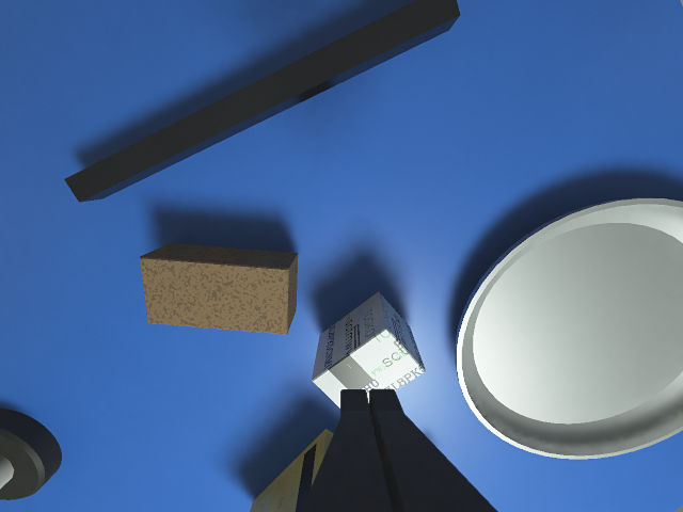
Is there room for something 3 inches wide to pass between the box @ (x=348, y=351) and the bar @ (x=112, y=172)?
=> Yes
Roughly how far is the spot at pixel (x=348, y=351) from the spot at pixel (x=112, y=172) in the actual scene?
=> Around 7 inches
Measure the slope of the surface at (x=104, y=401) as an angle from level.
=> Around 0°
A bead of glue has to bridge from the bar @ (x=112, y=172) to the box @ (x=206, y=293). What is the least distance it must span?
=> Around 2 inches
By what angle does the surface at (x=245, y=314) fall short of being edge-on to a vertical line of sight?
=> Around 90°
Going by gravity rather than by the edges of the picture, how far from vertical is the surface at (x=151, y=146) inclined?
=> Around 90°
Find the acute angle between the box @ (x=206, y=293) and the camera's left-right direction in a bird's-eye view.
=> Around 4°
